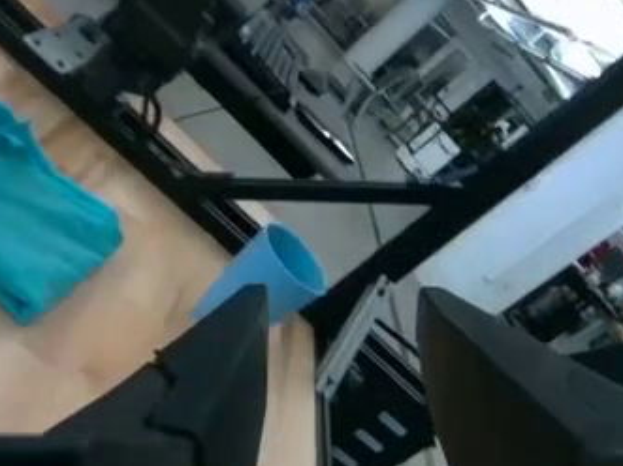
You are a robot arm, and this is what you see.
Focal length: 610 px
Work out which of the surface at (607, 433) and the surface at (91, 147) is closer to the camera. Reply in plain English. In this photo, of the surface at (607, 433) and the surface at (91, 147), the one closer to the camera is the surface at (607, 433).
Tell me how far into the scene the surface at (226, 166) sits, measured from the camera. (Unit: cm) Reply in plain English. Along the camera's viewing axis, the surface at (226, 166) is 83.7cm out.
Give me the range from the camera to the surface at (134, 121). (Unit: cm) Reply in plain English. In camera coordinates, the surface at (134, 121) has a depth of 65.9cm.
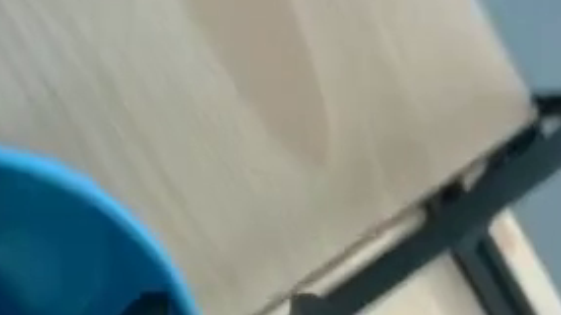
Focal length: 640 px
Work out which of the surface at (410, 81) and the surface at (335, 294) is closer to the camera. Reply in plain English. In this photo, of the surface at (410, 81) and the surface at (335, 294), the one closer to the camera is the surface at (335, 294).
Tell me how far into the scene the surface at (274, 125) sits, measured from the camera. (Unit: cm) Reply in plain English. Along the camera's viewing axis, the surface at (274, 125) is 20.2cm out.
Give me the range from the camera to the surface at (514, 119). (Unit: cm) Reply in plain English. In camera coordinates, the surface at (514, 119) has a depth of 22.6cm.
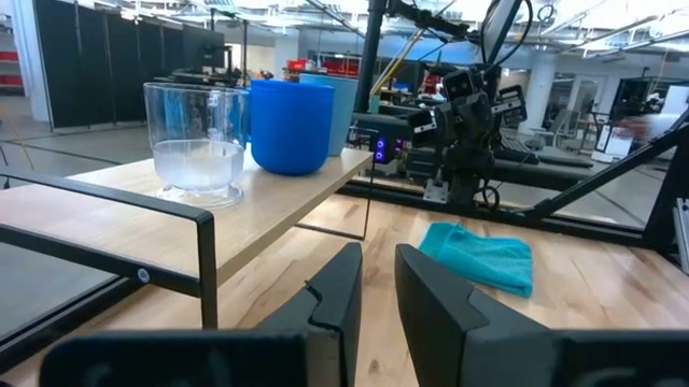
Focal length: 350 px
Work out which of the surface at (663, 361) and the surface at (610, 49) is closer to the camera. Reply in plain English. In this photo, of the surface at (663, 361) and the surface at (610, 49), the one closer to the camera is the surface at (663, 361).
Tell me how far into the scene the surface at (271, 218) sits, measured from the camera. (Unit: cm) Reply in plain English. Along the camera's viewing axis, the surface at (271, 218) is 25.7cm out.
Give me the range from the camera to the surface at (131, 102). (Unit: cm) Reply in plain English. In camera coordinates, the surface at (131, 102) has a depth of 443.5cm.
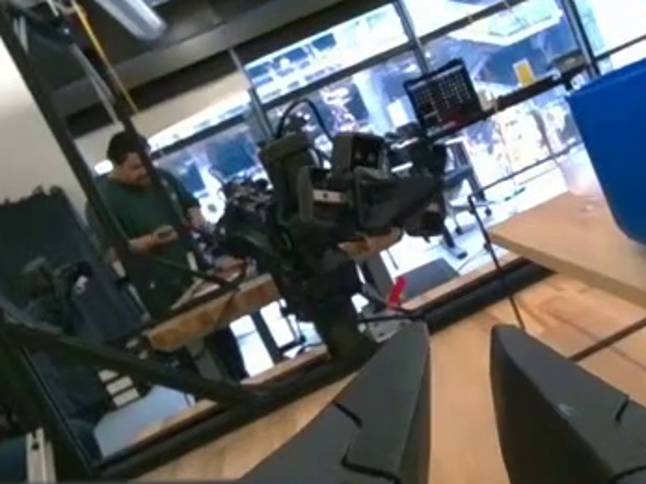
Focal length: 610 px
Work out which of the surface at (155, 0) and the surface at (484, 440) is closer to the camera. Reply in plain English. In this photo, of the surface at (155, 0) and the surface at (484, 440), the one closer to the camera is the surface at (484, 440).
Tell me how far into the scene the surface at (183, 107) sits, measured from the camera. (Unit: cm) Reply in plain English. Along the camera's viewing axis, the surface at (183, 107) is 457.7cm out.
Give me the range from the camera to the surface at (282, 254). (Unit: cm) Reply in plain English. In camera coordinates, the surface at (282, 254) has a depth of 75.0cm.
